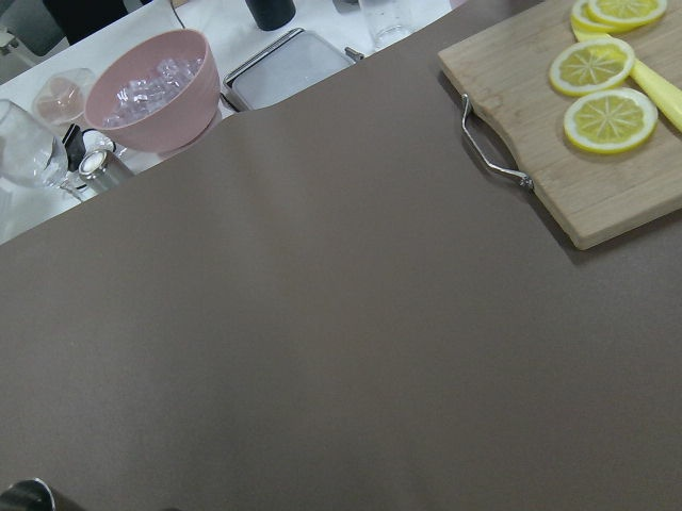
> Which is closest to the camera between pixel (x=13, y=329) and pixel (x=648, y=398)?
pixel (x=648, y=398)
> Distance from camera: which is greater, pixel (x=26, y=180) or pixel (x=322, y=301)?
pixel (x=26, y=180)
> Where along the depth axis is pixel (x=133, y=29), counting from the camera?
1.006 m
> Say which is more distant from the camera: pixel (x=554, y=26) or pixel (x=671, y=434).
pixel (x=554, y=26)
